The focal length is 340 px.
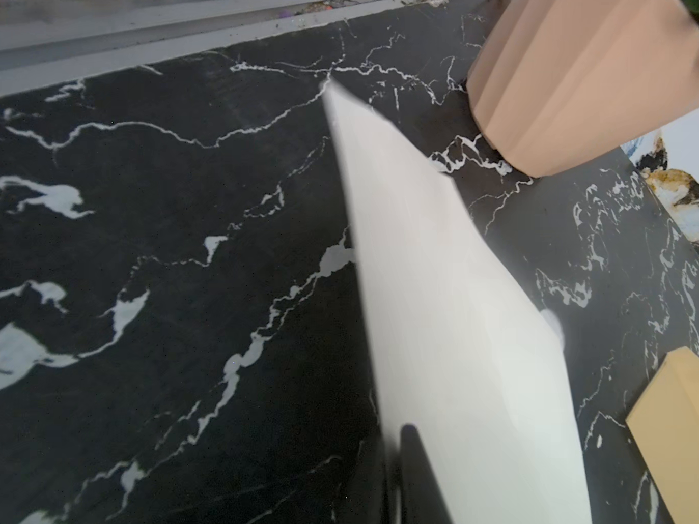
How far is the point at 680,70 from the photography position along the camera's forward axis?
0.495ft

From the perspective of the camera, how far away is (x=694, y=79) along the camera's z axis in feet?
0.500

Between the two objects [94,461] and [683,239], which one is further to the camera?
[683,239]

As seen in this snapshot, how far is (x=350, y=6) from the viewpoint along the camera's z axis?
0.771ft

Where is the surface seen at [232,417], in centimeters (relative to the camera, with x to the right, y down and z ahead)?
(-3.8, 4.9, 12.3)

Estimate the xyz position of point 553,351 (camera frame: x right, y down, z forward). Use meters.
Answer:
(0.127, 0.052, 0.199)

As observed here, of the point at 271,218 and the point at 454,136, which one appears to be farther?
the point at 454,136

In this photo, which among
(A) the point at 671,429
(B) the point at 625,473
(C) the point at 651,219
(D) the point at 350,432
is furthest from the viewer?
(C) the point at 651,219

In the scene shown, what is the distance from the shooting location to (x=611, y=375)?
0.216 metres

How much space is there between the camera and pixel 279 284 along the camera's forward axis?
5.65 inches

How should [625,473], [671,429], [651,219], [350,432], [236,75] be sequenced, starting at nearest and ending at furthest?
[350,432]
[236,75]
[625,473]
[671,429]
[651,219]

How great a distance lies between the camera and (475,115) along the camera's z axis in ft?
0.785

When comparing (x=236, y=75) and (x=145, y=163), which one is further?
(x=236, y=75)

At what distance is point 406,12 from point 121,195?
0.776 feet

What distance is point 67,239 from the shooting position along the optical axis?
4.84 inches

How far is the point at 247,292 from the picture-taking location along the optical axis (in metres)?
0.138

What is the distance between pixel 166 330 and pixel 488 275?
16.2 centimetres

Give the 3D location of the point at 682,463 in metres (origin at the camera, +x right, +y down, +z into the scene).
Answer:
(0.233, 0.133, 0.214)

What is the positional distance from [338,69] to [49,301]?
168 millimetres

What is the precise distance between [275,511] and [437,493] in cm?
7.3

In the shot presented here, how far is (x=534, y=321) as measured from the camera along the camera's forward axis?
200mm

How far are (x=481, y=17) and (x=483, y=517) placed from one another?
0.382m

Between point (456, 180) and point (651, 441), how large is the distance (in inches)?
8.30
